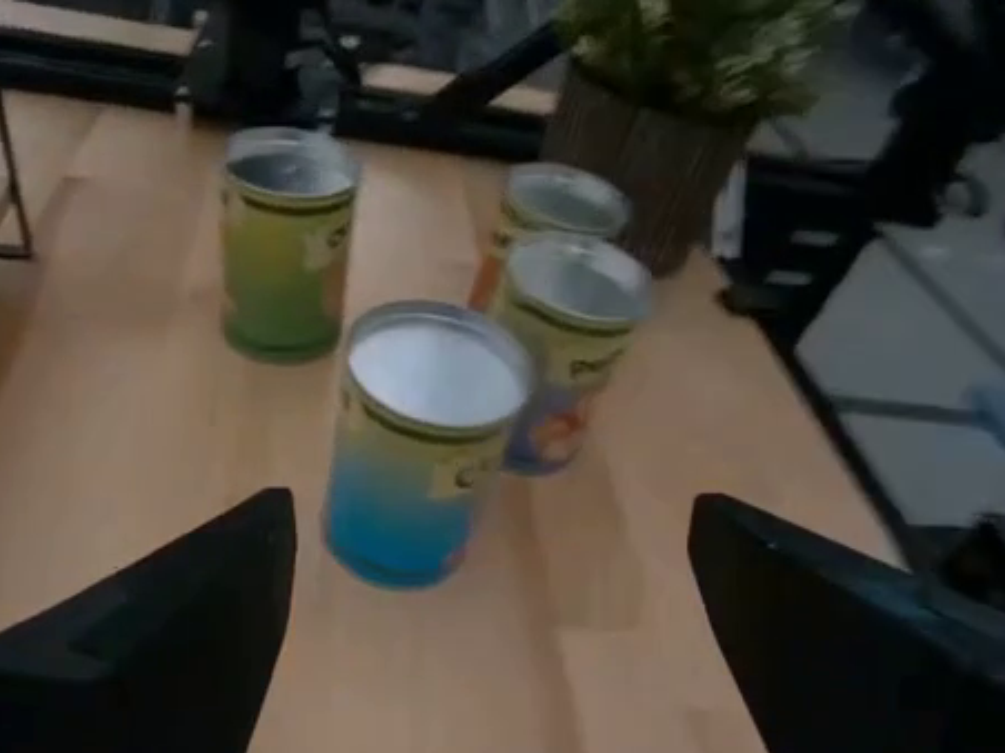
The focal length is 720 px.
The physical width of the blue can comes out to 5.9 cm.
At its longest, the blue can measures roughly 11.5 cm.
Out of the green potted plant and the blue can, the one further from the camera is the green potted plant.
